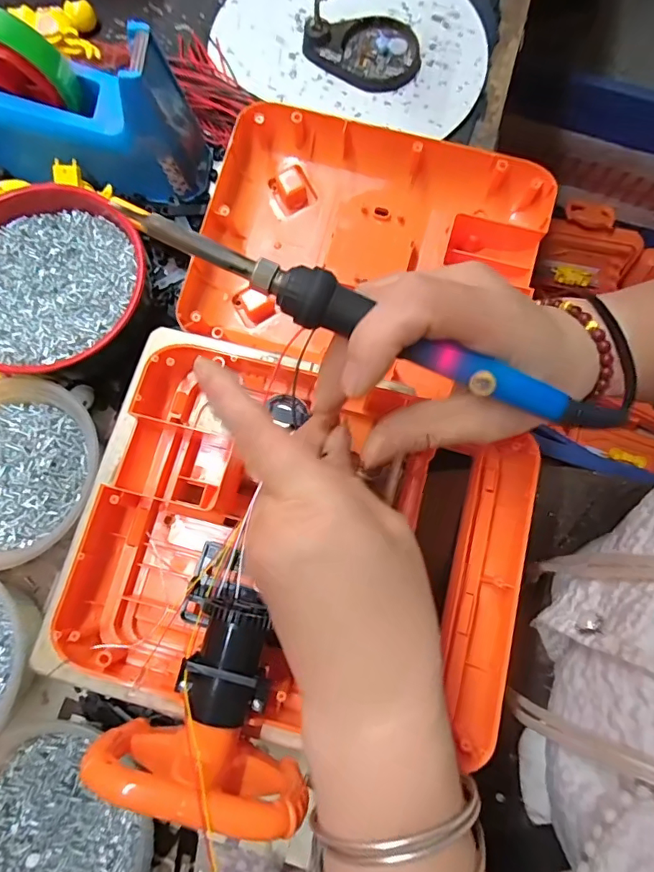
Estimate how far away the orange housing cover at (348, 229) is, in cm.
35.0
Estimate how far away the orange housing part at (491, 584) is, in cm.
26.2
